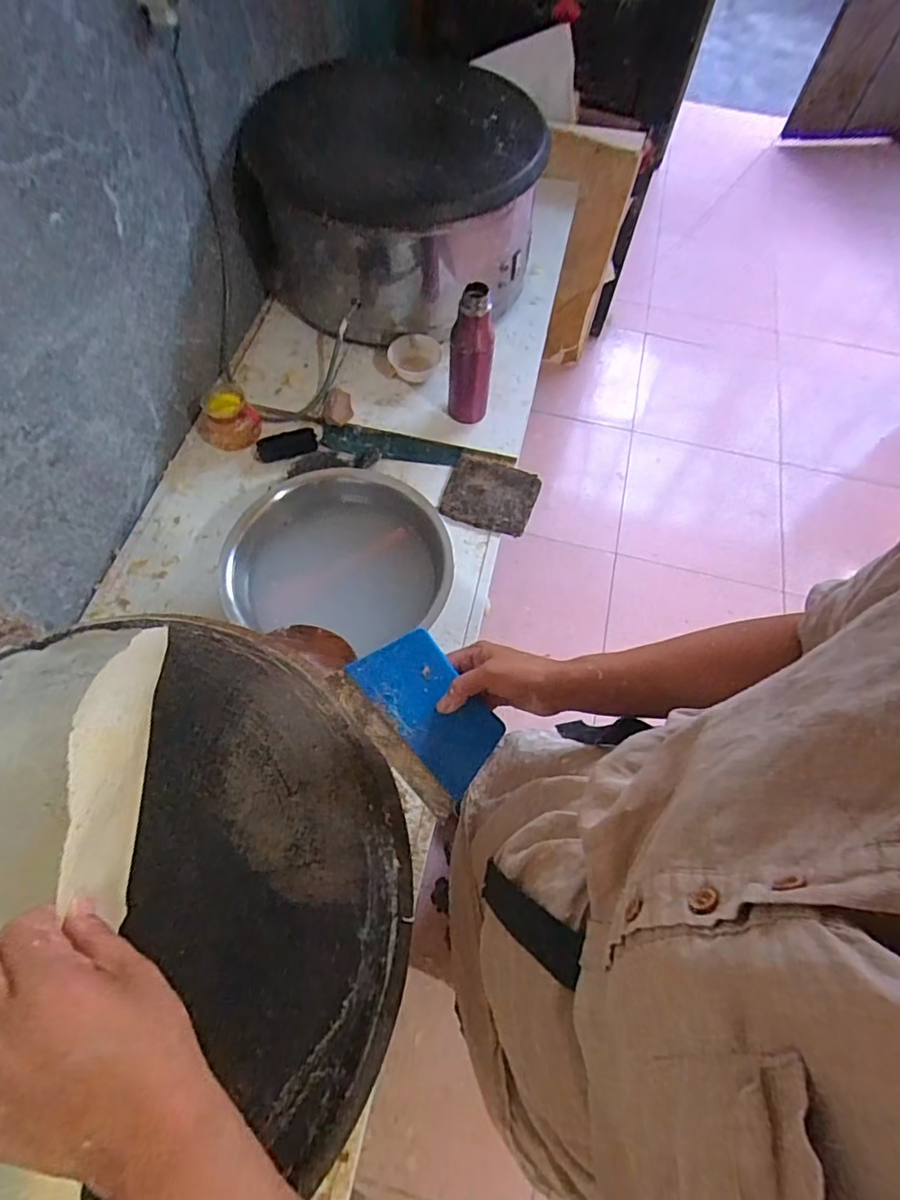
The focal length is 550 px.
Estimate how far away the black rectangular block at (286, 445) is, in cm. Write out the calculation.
Edges: (255, 453), (318, 439)
Actual size ≈ 12.5 cm
Size in the image = √((318 − 255)² + (453 − 439)²) = 65 px
Distance from the camera = focal length × actual size ÷ size in the image = 550 × 12.5 ÷ 65 = 105.8 cm
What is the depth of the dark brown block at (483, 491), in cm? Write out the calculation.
Edges: (446, 482), (533, 510)
Actual size ≈ 17.0 cm
Size in the image = √((533 − 446)² + (510 − 482)²) = 91 px
Distance from the camera = focal length × actual size ÷ size in the image = 550 × 17.0 ÷ 91 = 102.7 cm
